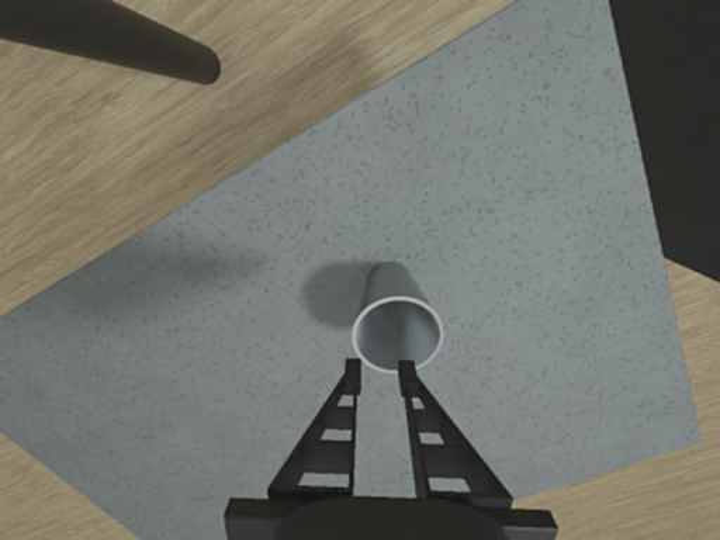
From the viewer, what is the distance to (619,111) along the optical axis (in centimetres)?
29.9

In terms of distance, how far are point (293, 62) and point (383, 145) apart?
0.71m

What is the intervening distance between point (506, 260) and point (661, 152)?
1.750 ft

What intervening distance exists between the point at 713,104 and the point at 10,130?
5.031 feet

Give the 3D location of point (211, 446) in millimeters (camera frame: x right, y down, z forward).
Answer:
(-202, 240, 467)

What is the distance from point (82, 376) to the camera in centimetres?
42.1

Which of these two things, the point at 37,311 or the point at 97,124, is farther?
the point at 97,124

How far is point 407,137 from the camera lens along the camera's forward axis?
1.014 ft

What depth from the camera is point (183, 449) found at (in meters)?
0.47

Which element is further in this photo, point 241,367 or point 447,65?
point 241,367

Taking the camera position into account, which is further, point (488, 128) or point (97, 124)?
point (97, 124)

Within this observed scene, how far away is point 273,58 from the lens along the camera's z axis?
33.90 inches

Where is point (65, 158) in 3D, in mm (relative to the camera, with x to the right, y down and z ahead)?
(-824, -313, 961)

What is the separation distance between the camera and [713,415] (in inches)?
52.02

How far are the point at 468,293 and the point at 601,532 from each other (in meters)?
2.01

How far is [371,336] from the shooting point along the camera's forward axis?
0.32 metres

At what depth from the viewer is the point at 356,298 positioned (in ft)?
1.23

